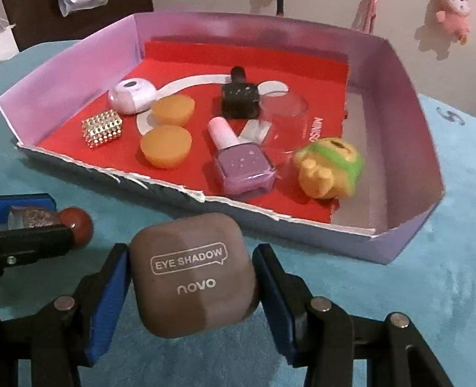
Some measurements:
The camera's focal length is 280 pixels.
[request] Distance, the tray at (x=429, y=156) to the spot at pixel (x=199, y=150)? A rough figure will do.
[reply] I get 0.16 meters.
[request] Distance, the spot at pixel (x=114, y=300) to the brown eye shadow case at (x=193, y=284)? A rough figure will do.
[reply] I get 0.03 meters.
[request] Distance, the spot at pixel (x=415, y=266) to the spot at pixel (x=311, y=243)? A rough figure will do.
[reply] I get 0.08 meters.
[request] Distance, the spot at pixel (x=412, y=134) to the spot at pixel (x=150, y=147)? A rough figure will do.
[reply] I get 0.18 meters.
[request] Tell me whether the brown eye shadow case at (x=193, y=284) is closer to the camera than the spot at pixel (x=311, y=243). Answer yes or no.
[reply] Yes.
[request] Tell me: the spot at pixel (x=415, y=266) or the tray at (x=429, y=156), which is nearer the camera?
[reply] The tray at (x=429, y=156) is the nearer one.
